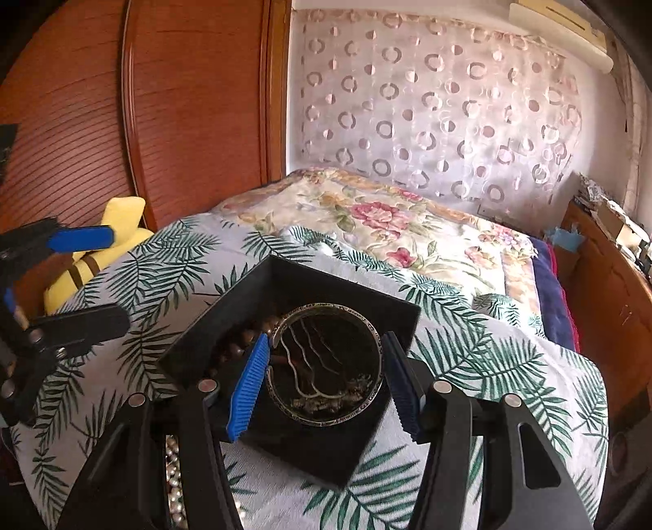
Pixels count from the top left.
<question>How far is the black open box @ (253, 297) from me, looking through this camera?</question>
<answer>19.3 centimetres.</answer>
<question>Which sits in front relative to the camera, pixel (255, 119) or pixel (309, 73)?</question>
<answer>Looks like pixel (255, 119).</answer>
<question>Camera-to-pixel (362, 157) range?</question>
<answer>That's 187.0 centimetres.</answer>
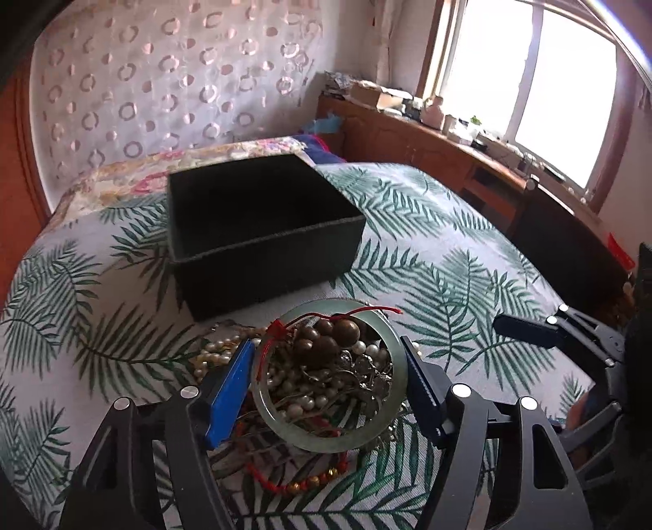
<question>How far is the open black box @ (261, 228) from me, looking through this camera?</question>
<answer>22.2 centimetres.</answer>
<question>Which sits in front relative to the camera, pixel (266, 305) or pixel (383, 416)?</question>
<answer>Looks like pixel (383, 416).</answer>
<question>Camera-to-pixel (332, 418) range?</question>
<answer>That's 12.6 centimetres.</answer>
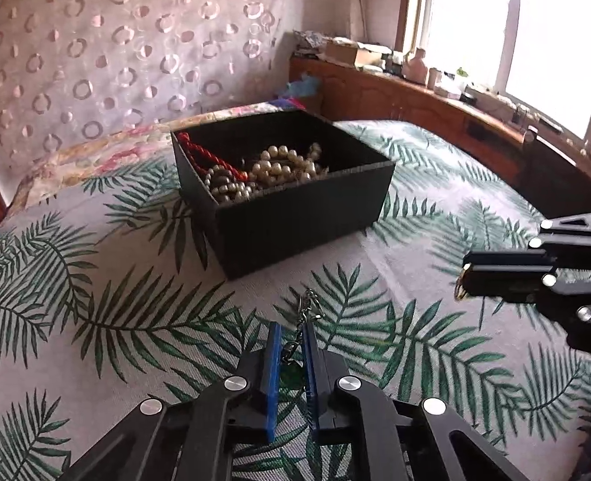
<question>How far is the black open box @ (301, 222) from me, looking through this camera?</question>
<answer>16.3 centimetres.</answer>
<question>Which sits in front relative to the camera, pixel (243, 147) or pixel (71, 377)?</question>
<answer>Looks like pixel (71, 377).</answer>
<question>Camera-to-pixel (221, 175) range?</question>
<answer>That's 19.7 centimetres.</answer>
